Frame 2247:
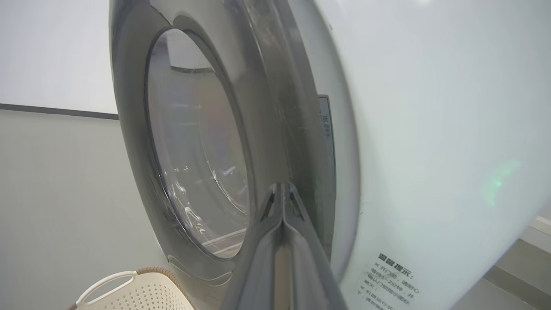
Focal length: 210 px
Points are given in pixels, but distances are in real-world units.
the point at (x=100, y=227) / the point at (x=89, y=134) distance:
77.3 cm
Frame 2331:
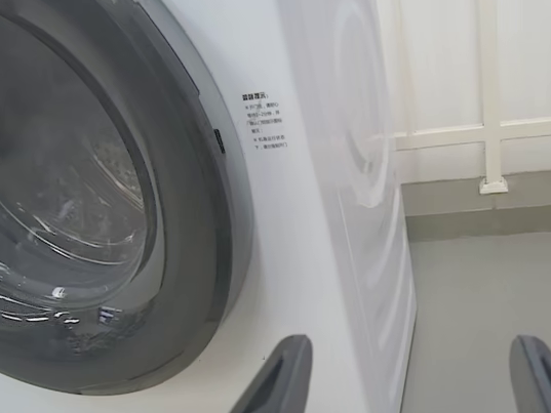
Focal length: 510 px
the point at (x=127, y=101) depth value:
41.4 cm
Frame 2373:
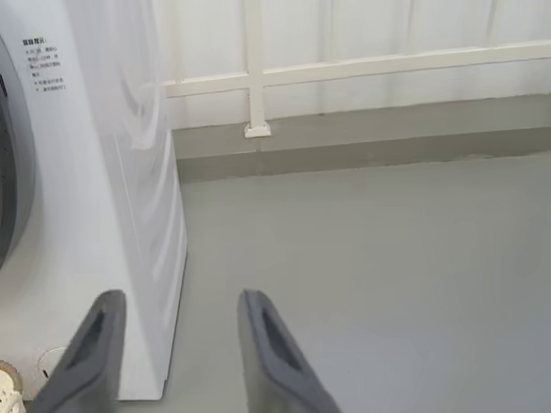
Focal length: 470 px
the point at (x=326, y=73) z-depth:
115.3 cm
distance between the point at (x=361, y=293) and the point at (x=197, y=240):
33.2 cm
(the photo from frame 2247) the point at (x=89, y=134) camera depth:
117.1 cm
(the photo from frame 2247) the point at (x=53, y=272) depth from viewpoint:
52.2 cm
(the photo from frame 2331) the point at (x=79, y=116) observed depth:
50.2 cm
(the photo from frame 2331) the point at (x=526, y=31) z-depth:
102.2 cm
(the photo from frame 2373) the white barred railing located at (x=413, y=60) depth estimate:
117.8 cm
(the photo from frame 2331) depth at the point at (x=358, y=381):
49.7 cm
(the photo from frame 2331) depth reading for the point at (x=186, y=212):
42.9 cm
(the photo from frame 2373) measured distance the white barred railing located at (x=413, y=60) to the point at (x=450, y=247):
50.1 cm
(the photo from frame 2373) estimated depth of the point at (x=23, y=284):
46.3 cm
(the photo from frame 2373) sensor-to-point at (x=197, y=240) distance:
93.1 cm
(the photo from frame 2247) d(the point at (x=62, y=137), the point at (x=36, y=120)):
24.9 cm
